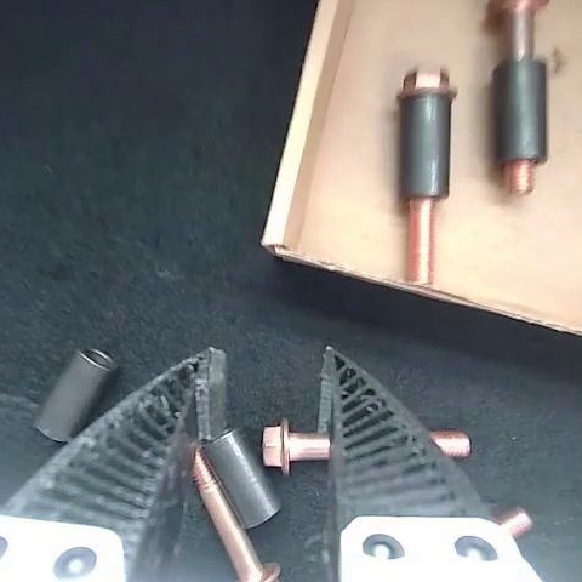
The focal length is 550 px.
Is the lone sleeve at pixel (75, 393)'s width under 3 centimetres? Yes.
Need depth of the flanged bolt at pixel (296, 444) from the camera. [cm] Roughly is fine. Its depth is about 20 centimetres.
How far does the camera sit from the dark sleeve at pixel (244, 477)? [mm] Close to 201 millimetres.
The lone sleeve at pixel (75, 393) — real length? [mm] About 37 millimetres, I think.
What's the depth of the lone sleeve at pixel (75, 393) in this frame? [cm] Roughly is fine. Roughly 21 centimetres from the viewpoint.
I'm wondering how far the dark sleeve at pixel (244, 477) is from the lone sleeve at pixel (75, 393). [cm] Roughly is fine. I'd say 7 centimetres.
